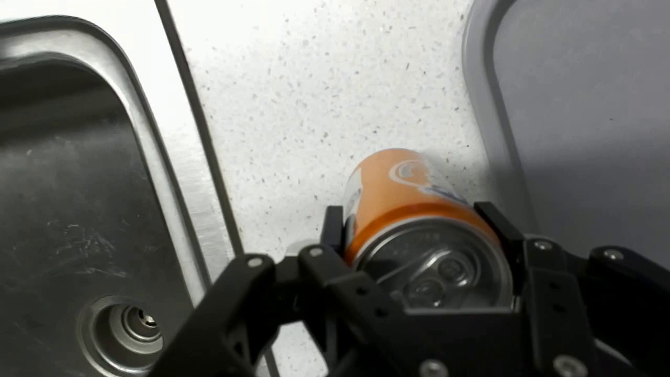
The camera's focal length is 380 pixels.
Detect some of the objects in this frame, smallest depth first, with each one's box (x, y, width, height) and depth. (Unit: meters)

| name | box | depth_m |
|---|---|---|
| gray plastic tray | [463, 0, 207, 268] | 0.224 |
| stainless steel sink | [0, 0, 232, 377] | 0.415 |

